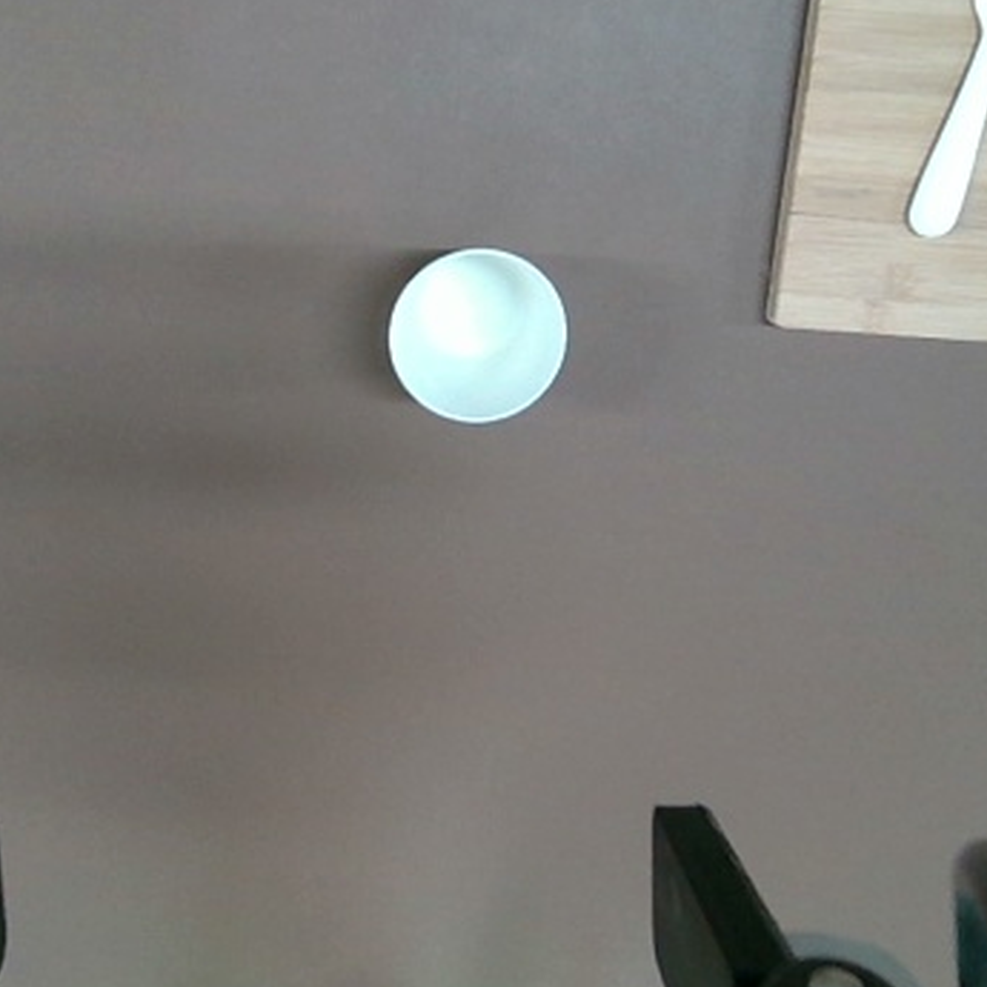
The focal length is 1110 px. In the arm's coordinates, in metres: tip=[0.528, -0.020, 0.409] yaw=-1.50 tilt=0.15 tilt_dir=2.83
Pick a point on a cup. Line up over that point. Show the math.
Cup: pixel (479, 333)
Going straight down, the gripper lands at: (408, 361)
Offset right in the picture ≈ 0.033 m
Offset up in the picture ≈ 0.002 m
Picture right, in the arm's axes = (cos(yaw), sin(yaw)) = (cos(-1.50), sin(-1.50)) = (0.071, -0.997)
Picture up, in the arm's axes = (-sin(yaw), cos(yaw)) = (0.997, 0.071)
Move = offset right * picture right + offset up * picture up = 0.033 * (0.071, -0.997) + 0.002 * (0.997, 0.071) = (0.004, -0.033) m
Target = tip + move = (0.528, -0.020) + (0.004, -0.033) = (0.532, -0.053) m
Distance to move = sqrt(0.004^2 + (-0.033)^2) = 0.033 m
Lined up to begin with (within 0.02 m)? 0.033 >= 0.02, so no
